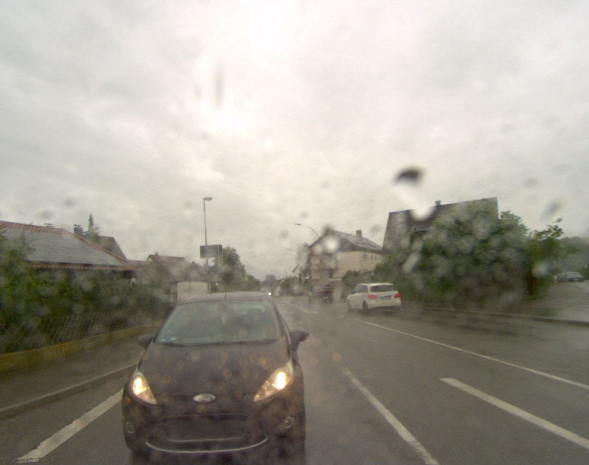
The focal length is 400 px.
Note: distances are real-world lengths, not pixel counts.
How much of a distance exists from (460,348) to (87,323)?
9045mm

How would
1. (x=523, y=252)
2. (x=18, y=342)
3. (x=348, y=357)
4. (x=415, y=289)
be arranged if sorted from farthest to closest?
(x=415, y=289)
(x=523, y=252)
(x=348, y=357)
(x=18, y=342)

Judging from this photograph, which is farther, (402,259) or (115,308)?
(402,259)

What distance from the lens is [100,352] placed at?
9.43 meters

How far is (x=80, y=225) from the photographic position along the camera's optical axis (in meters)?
49.6

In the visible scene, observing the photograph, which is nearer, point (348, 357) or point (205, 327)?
point (205, 327)

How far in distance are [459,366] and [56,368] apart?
820cm

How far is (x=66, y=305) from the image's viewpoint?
9090mm

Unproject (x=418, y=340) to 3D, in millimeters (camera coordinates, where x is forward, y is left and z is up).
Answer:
(10775, -3375, -2989)

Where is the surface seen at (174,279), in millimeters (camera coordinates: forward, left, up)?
(36738, 11418, -4565)

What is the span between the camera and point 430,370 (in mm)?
7166

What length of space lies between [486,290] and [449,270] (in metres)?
2.15

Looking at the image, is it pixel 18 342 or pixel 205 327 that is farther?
pixel 18 342

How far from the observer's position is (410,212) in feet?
141

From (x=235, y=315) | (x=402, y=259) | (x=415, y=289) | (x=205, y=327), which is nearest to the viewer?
(x=235, y=315)

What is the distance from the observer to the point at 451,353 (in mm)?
8855

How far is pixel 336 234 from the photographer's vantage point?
70620 millimetres

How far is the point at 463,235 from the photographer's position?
2125 centimetres

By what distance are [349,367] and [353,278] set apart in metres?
32.7

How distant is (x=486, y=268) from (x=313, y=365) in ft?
54.6

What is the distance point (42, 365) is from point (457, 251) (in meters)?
20.4

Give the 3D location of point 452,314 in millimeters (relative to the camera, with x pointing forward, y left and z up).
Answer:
(18323, -7195, -3827)

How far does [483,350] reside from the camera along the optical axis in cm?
932
